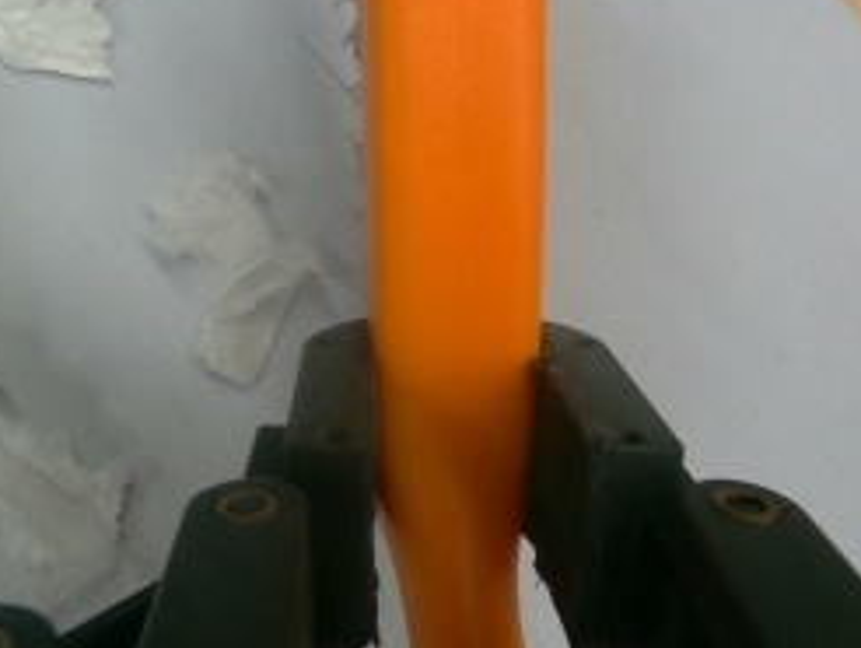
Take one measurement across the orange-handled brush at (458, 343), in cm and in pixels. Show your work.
True span: about 2.0 cm
Edges: (376, 343), (537, 343)
Span in the image = 537 - 376 = 161 px
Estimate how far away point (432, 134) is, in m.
0.09
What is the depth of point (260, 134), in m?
0.18
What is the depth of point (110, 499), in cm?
16.7
